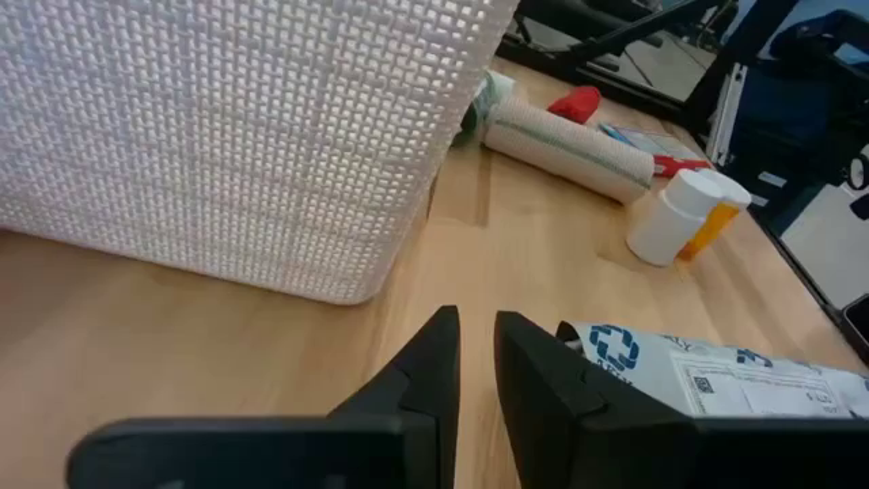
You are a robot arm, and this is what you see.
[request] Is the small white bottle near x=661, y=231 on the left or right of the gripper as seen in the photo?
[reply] For the small white bottle near x=661, y=231, it's right.
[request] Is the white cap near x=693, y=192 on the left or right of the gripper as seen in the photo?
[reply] For the white cap near x=693, y=192, it's right.
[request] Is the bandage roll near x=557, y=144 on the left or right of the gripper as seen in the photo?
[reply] For the bandage roll near x=557, y=144, it's right.
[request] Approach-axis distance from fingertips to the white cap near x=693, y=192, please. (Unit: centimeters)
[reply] 20.9 centimeters from the fingertips.
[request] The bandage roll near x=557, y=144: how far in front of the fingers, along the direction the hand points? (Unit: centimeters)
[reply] 29.5 centimeters along the approach axis.
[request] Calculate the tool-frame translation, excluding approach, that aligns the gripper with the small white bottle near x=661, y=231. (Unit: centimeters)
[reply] It's 15.7 centimeters right and 4.4 centimeters down.
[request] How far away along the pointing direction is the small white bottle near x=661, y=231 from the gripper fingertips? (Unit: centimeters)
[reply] Looks like 21.7 centimeters.
